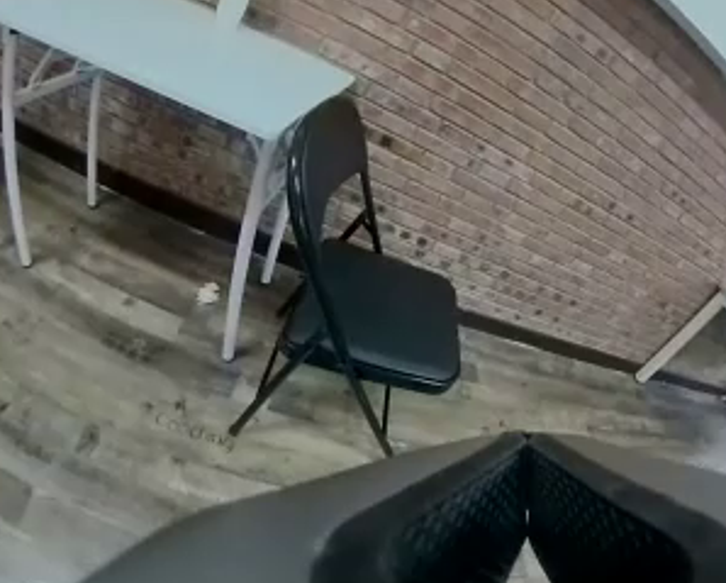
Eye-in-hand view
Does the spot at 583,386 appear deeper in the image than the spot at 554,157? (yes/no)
Yes.

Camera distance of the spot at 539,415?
130 cm.

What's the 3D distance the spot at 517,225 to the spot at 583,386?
89 cm.

